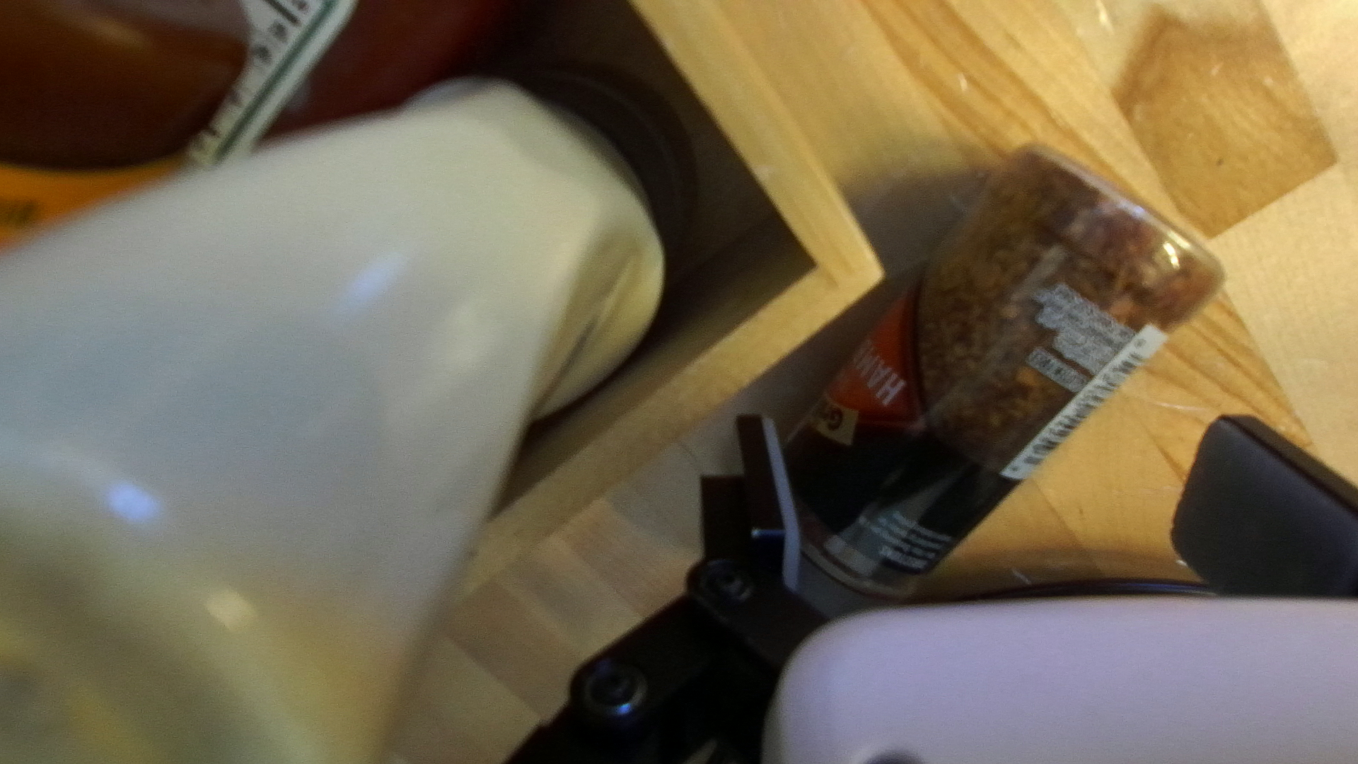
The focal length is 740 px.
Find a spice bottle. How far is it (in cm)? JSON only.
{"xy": [1063, 282], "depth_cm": 12.8}
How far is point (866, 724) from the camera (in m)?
0.07
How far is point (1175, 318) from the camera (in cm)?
13.0
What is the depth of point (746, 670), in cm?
9.7
